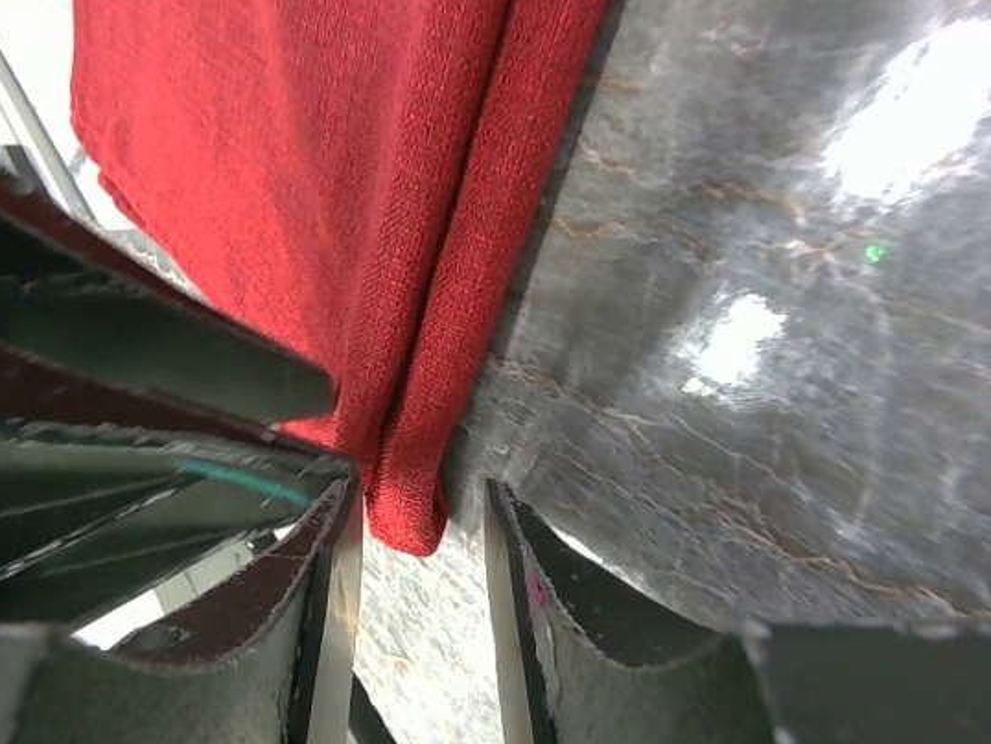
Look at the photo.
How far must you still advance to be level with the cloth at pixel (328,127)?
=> In the gripper's forward direction, the gap from the tips to the cloth at pixel (328,127) measures 8 cm.
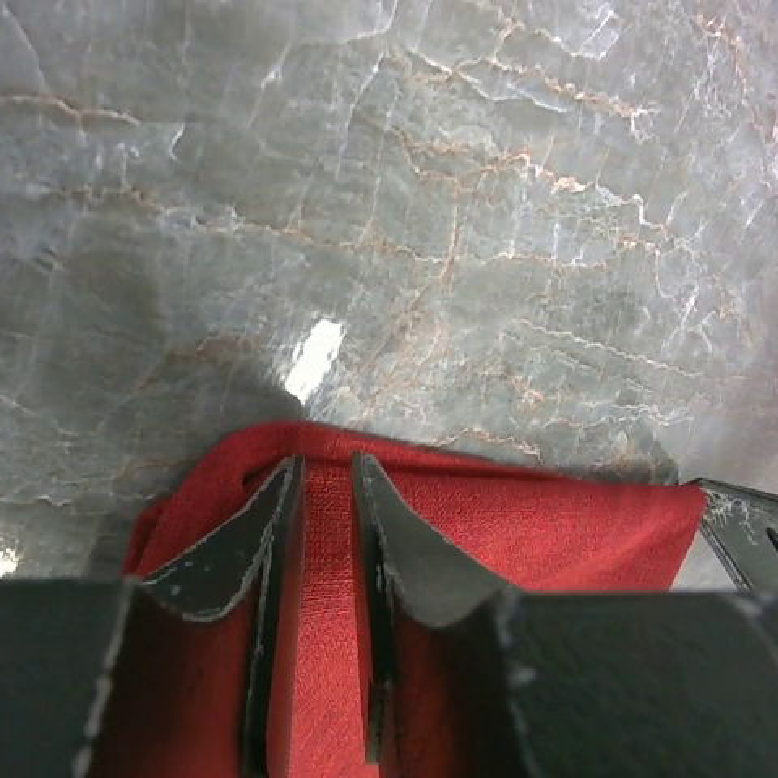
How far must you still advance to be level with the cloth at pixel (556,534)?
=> In the gripper's forward direction, the gap from the tips to the cloth at pixel (556,534) measures 2 cm.
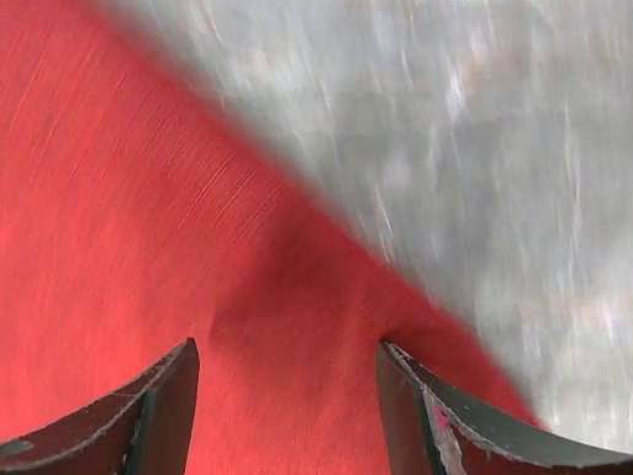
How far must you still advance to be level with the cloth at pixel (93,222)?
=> In the gripper's forward direction, the gap from the tips to the cloth at pixel (93,222) measures 4 cm.
